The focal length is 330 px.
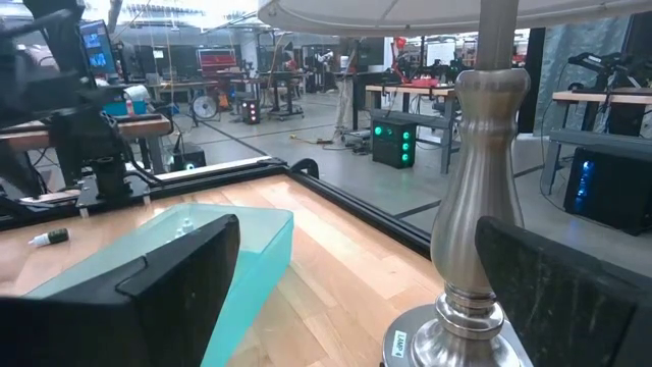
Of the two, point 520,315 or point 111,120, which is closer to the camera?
point 520,315

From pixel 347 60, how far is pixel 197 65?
2210 mm

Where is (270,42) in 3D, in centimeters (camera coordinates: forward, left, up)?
(528.5, 89.7, 228.7)

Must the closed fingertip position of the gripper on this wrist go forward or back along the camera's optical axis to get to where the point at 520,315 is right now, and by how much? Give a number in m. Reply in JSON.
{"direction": "back", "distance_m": 0.025}

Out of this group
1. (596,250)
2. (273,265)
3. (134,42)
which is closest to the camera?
(273,265)

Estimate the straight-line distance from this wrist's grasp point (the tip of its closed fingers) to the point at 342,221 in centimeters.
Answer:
46.6

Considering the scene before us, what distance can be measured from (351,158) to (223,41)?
2719 millimetres

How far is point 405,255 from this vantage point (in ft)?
1.517

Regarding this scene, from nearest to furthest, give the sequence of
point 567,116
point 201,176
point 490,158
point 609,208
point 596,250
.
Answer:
point 490,158, point 201,176, point 596,250, point 609,208, point 567,116

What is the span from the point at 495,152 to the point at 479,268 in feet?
0.241

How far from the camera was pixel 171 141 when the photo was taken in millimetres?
3512

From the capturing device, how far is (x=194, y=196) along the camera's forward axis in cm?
71.1

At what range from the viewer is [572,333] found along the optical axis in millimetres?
68

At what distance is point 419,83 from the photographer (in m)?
3.619

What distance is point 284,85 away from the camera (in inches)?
218.66

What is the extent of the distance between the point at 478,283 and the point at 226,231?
18.0 cm

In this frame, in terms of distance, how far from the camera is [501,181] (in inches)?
7.84

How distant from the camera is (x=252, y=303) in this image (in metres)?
0.340

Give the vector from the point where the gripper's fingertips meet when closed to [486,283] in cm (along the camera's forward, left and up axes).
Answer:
(10.2, -9.3, -4.5)

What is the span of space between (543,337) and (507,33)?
0.165 meters

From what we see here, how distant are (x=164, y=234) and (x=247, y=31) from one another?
17.624ft

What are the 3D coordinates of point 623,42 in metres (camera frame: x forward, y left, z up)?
(3.100, -2.818, 1.348)

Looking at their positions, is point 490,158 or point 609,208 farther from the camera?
point 609,208

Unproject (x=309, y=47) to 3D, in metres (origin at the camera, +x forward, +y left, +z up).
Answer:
(5.418, 0.282, 2.258)

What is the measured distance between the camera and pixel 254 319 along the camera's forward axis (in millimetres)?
353

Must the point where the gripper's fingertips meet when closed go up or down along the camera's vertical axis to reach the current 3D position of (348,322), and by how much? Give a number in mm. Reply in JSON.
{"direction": "down", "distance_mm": 126}

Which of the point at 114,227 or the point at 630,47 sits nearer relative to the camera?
the point at 114,227
